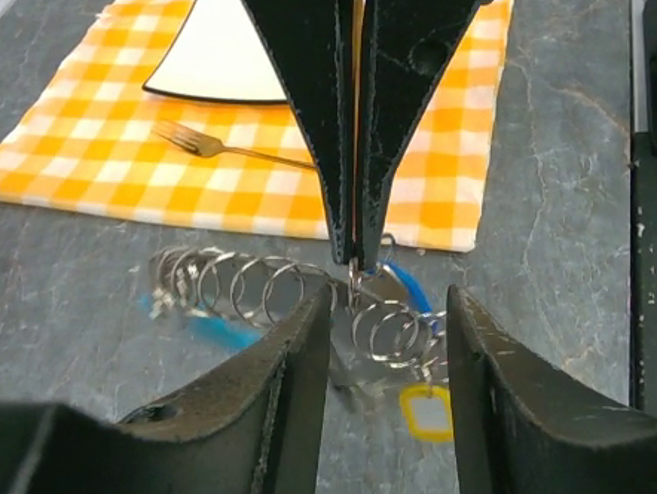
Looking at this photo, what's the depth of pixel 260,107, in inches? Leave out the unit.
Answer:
21.1
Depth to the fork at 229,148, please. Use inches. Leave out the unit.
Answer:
20.4
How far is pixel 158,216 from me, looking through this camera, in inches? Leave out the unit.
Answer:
19.2
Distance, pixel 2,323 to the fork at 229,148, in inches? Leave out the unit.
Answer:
8.7
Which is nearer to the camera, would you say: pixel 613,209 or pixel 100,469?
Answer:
pixel 100,469
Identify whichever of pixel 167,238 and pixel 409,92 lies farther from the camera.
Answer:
pixel 167,238
